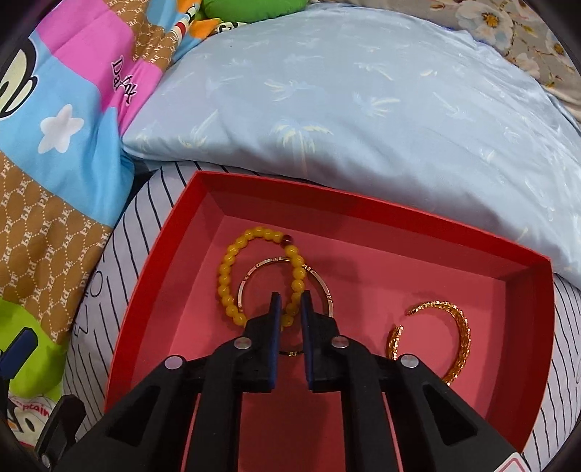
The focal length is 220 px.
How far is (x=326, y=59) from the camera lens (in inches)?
7.73

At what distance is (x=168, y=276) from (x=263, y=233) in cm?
6.7

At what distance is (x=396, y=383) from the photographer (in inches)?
2.41

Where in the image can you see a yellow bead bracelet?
[227, 280]

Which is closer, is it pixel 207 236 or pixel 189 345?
pixel 189 345

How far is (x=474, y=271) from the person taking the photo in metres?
0.12

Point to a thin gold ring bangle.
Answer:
(323,287)

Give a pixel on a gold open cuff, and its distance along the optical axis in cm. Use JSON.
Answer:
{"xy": [461, 327], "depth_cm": 10.7}

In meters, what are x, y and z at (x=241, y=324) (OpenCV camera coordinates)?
(-0.029, 0.047, 0.124)

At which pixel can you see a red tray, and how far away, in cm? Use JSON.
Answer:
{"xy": [153, 276], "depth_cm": 10.5}

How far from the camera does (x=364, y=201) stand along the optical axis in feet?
0.34

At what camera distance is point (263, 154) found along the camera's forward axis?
143mm

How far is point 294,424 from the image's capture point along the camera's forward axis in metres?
0.10

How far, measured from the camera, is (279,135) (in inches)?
5.49

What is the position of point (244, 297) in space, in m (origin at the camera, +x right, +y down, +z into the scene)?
(-0.029, 0.033, 0.135)

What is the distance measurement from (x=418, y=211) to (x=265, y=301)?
0.10 m

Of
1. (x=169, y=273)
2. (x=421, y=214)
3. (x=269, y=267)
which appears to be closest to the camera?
(x=421, y=214)

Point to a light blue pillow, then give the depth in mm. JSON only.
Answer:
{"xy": [345, 102], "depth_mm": 152}

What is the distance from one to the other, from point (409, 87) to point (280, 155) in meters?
0.16

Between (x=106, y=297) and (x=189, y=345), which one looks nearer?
(x=189, y=345)

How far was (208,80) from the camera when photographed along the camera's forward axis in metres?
0.20

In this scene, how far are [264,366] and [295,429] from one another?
0.249 ft
